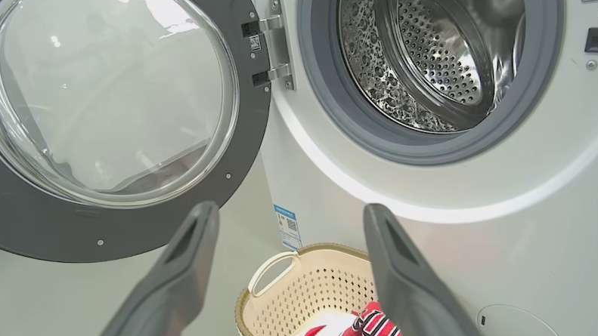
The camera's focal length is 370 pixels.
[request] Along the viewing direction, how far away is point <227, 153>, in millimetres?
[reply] 564 millimetres.
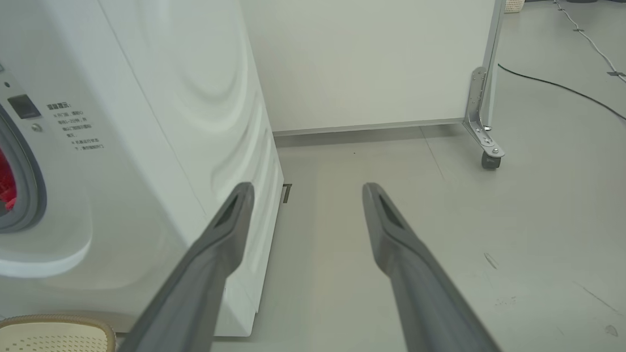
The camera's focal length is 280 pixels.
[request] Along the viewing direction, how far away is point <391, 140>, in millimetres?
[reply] 1013 millimetres.
